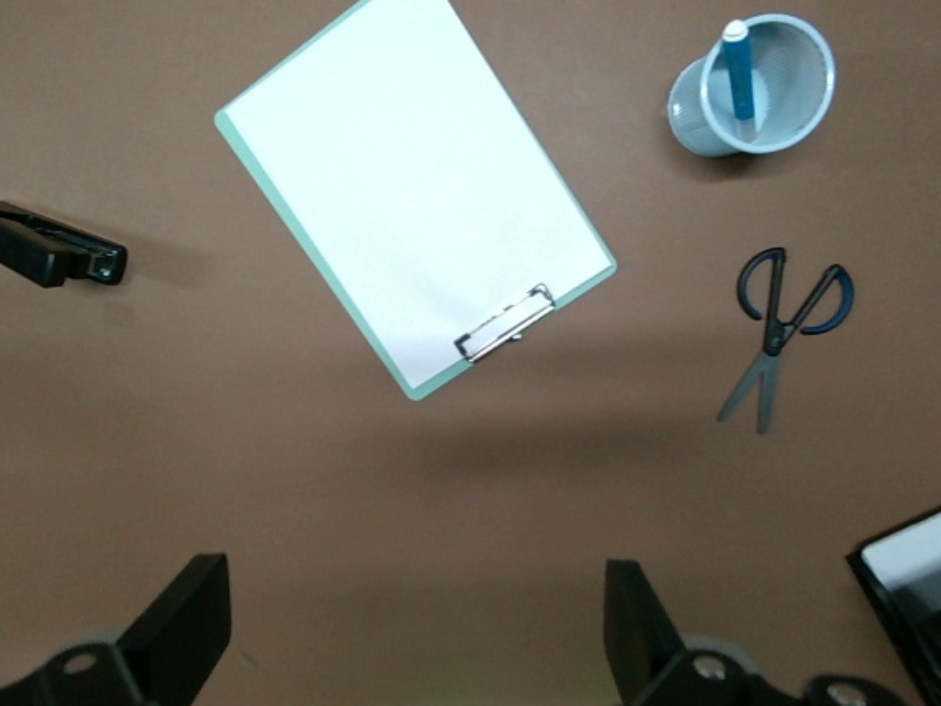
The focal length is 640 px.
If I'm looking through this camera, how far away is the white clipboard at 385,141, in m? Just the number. 0.548
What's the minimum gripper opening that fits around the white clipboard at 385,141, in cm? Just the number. 22.0
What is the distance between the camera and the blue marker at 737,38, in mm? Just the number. 408
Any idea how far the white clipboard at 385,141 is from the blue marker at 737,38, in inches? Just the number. 11.1
